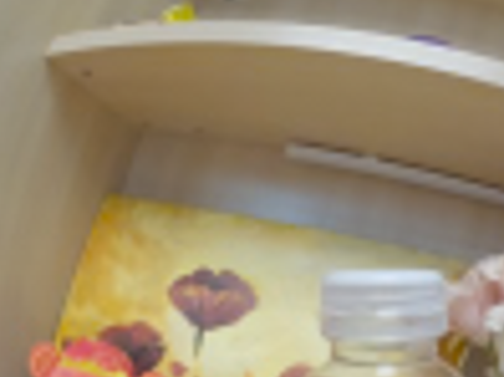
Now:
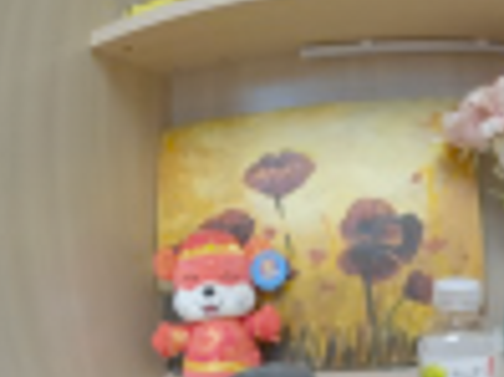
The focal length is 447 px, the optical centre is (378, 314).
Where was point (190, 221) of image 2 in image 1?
[98, 319]
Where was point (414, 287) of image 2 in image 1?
out of view
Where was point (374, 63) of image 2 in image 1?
[373, 190]
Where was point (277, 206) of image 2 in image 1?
[197, 339]
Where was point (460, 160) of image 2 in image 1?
[447, 349]
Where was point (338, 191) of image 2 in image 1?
[276, 345]
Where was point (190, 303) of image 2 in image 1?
out of view
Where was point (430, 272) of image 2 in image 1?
out of view
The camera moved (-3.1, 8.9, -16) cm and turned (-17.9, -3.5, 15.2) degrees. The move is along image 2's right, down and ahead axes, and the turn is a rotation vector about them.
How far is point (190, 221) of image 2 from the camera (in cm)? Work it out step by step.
Same point in image 1: (98, 319)
Lens distortion: too large to triangulate
Estimated depth ≈ 64.4 cm
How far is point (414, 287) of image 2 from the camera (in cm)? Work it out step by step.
Same point in image 1: out of view, so can't triangulate
Estimated depth ≈ 63.6 cm
